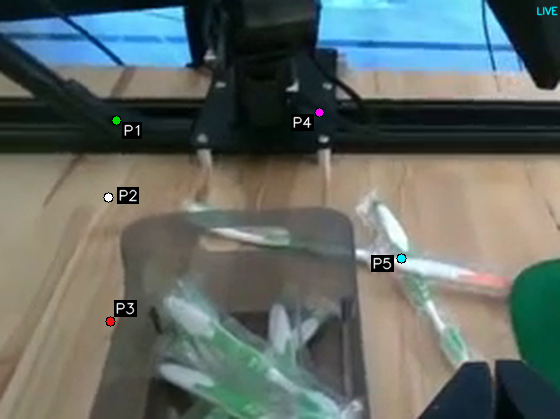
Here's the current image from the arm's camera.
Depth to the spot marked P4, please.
0.657 m.
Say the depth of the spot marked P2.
0.617 m.
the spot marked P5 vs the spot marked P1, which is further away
The spot marked P1.
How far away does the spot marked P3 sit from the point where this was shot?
0.491 m.
